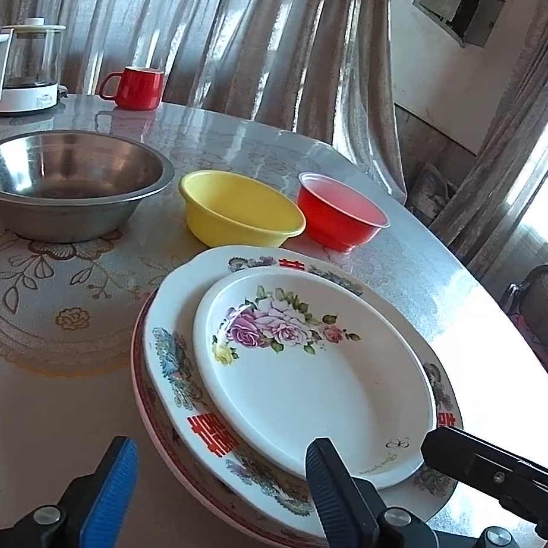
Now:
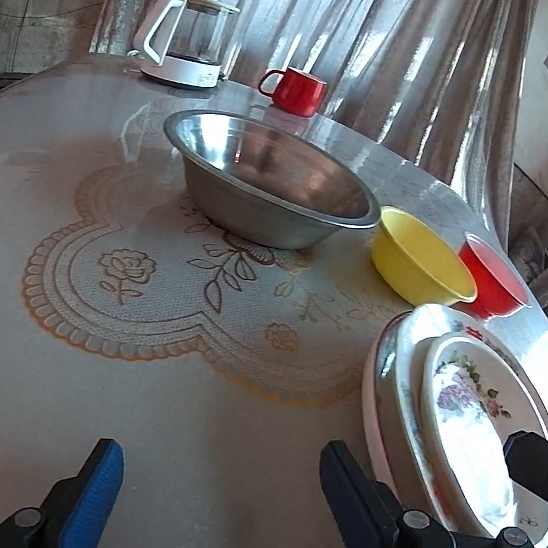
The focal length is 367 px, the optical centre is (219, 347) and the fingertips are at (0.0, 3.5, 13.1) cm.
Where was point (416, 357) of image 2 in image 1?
[189, 303]
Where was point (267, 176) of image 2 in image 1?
[73, 178]
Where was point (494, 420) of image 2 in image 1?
[336, 346]
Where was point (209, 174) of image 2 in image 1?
out of view
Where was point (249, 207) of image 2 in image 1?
[40, 215]
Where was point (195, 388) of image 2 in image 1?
out of view
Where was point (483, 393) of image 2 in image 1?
[316, 321]
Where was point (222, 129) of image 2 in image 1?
[21, 150]
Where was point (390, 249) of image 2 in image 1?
[192, 208]
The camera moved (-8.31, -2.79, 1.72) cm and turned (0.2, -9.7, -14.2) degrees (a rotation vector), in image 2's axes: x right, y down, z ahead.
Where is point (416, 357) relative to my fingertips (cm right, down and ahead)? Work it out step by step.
In image 1: (189, 303)
Lens distortion: too large to triangulate
Depth: about 17.8 cm
Right of the camera: about 10.7 cm
Down from the camera: about 0.5 cm
Offset = (right, down, depth) - fingertips = (10.7, 0.5, 17.8) - (0.0, 3.5, 13.1) = (10.7, -3.0, 4.7) cm
Is that point where the fingertips would close? no
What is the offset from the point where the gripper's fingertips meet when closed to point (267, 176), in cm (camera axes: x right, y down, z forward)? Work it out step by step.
In image 1: (73, 178)
Lens distortion: too large to triangulate
Depth: about 29.4 cm
Right of the camera: about 4.2 cm
Down from the camera: about -15.0 cm
Offset = (right, down, depth) - fingertips = (4.2, -15.0, 29.4) - (0.0, 3.5, 13.1) = (4.2, -18.5, 16.3) cm
Is that point where the fingertips would close? no
